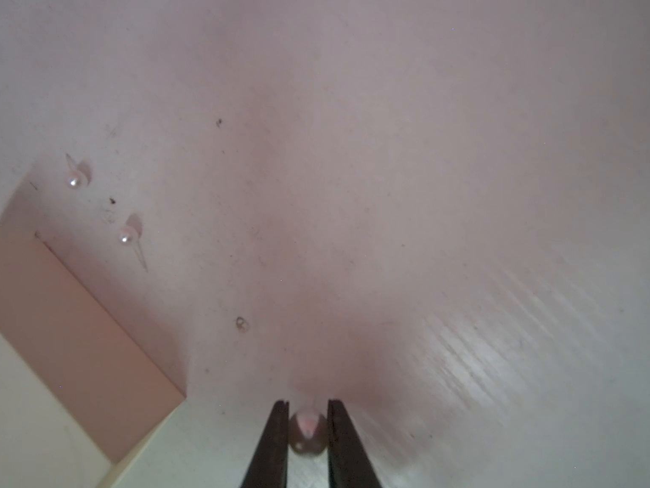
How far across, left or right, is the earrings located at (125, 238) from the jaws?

Maybe 7.5 centimeters to the left.

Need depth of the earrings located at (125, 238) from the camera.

11.5 centimeters from the camera.

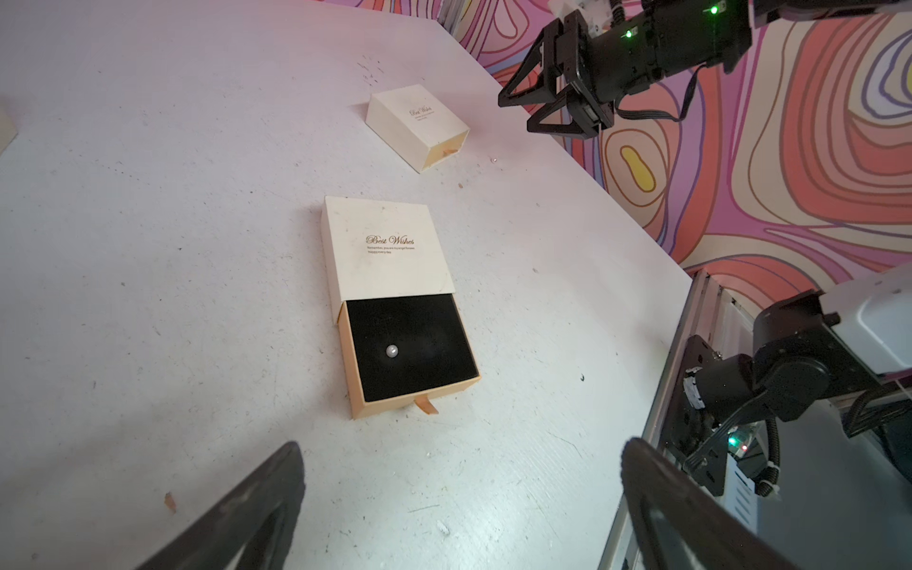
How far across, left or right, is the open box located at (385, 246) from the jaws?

Maybe 5.8 centimeters to the left.

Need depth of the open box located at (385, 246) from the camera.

25.5 centimeters from the camera.

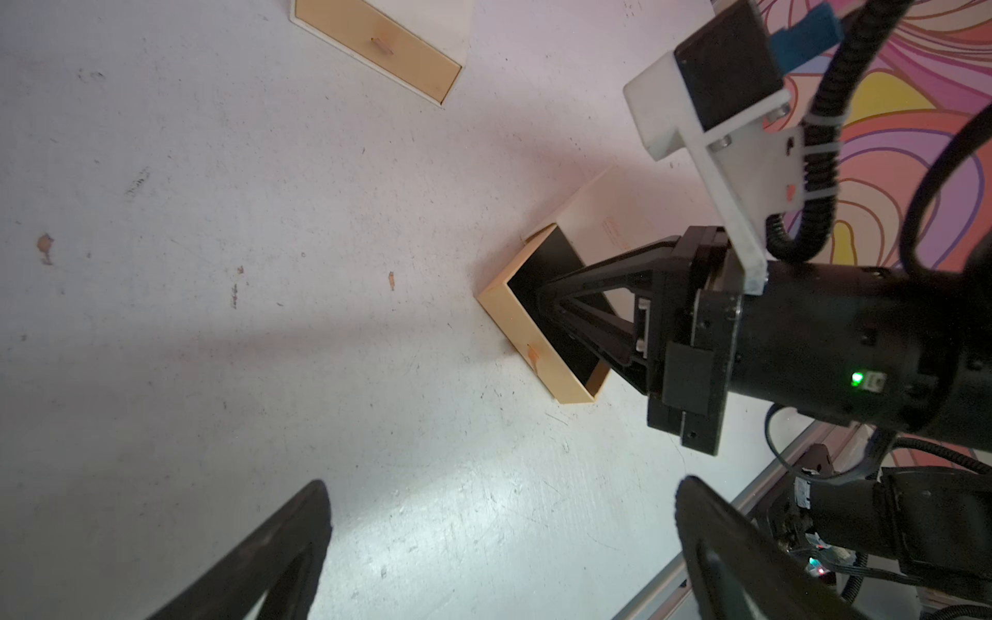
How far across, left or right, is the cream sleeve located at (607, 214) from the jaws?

Maybe 7.9 centimeters to the right.

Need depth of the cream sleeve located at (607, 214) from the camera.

25.1 centimeters from the camera.

